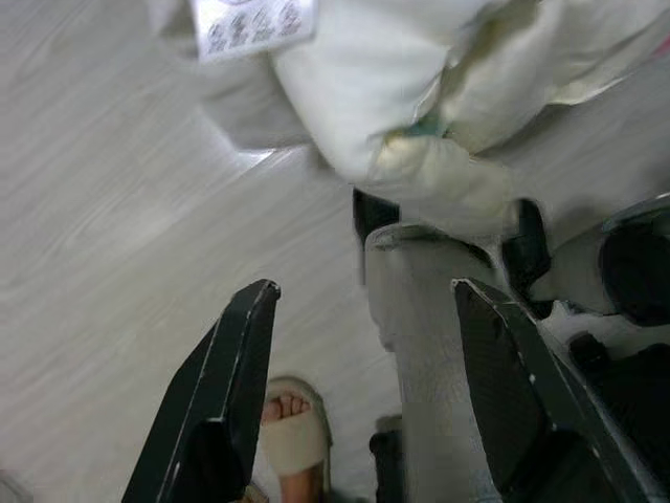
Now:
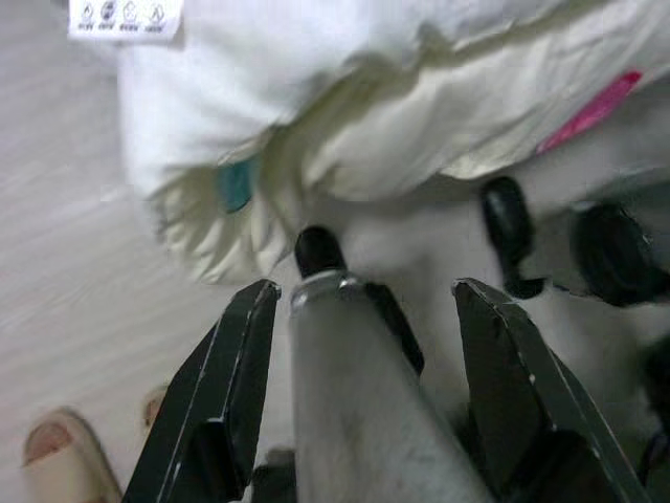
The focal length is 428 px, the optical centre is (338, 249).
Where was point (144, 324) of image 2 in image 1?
hidden
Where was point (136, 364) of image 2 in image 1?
hidden
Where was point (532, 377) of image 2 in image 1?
on the gripper
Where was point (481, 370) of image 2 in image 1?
on the gripper
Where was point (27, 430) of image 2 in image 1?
hidden
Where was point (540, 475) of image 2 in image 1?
on the gripper
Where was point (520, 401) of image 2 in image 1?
on the gripper
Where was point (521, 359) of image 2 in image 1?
on the gripper
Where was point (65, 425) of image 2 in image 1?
hidden
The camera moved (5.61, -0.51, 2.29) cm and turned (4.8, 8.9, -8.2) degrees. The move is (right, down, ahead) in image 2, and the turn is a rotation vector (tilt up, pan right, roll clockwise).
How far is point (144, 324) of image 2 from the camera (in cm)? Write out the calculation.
Match in image 1: hidden, so can't triangulate
Depth by eye: about 61.5 cm
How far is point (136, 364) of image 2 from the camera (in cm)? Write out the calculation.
Match in image 1: hidden, so can't triangulate
Depth by eye: about 61.9 cm
